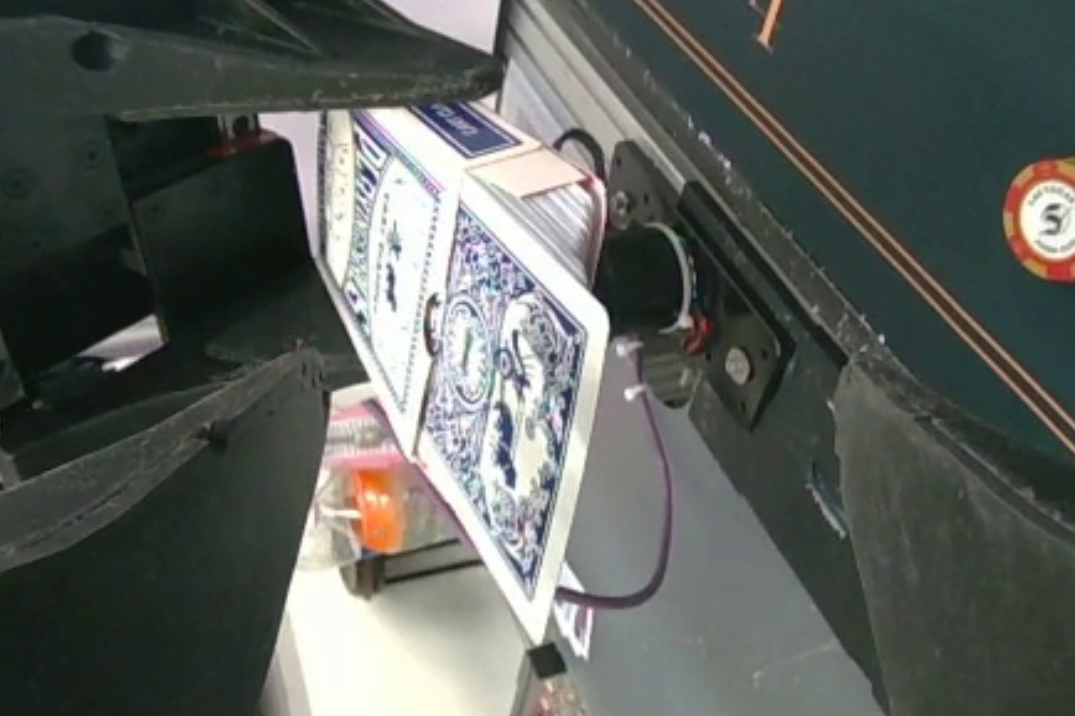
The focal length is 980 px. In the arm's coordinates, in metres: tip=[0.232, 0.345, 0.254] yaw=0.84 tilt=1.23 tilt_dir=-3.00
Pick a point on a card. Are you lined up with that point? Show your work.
Card: pixel (521, 330)
Spot straight below the gripper: (575, 371)
Error right in the image ≈ -0.017 m
Error up in the image ≈ 0.002 m
Image right, in the arm's axes = (cos(yaw), sin(yaw)) = (cos(0.84), sin(0.84)) = (0.667, 0.745)
Image up, in the arm's axes = (-sin(yaw), cos(yaw)) = (-0.745, 0.667)
Move = error right × image right + error up × image up = -0.017 × (0.667, 0.745) + 0.002 × (-0.745, 0.667) = (-0.013, -0.011) m
Goal = tip + move = (0.232, 0.345) + (-0.013, -0.011) = (0.219, 0.334) m
Distance to move = √((-0.013)² + (-0.011)²) = 0.017 m
Lined up (within 0.02 m)? 0.017 < 0.02, so yes
